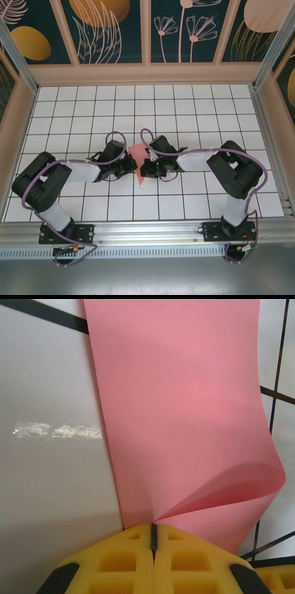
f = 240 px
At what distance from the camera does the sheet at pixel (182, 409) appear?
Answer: 98 millimeters
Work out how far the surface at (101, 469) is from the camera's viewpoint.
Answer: 80 millimeters
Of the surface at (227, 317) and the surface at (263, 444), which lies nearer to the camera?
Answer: The surface at (227, 317)
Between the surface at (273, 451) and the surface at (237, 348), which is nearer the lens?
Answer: The surface at (237, 348)
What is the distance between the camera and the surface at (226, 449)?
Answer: 120 millimeters
